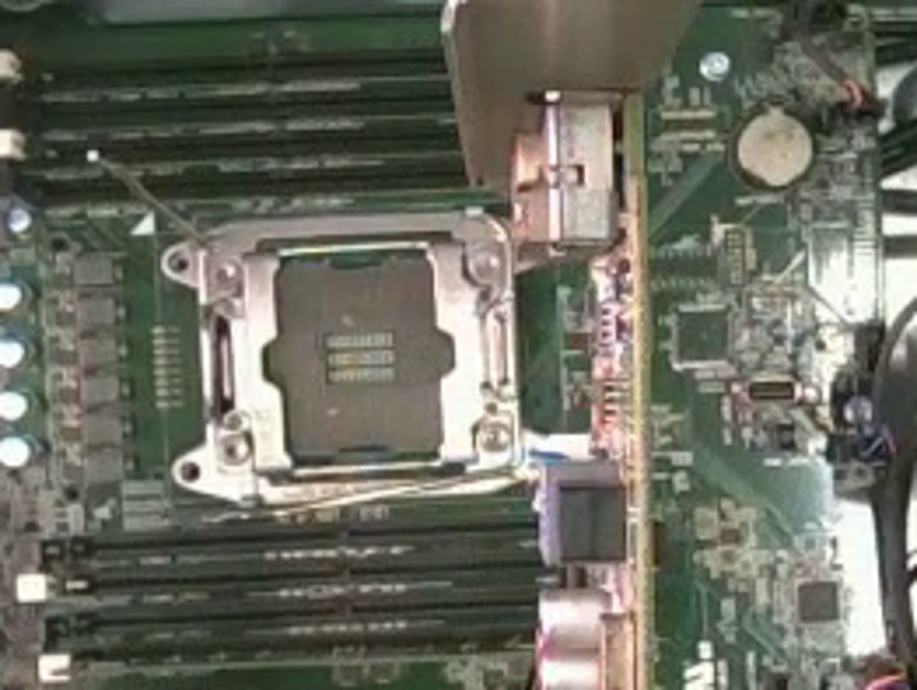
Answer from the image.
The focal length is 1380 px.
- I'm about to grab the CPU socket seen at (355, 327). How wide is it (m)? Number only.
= 0.082
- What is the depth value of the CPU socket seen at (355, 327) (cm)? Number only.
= 36.7
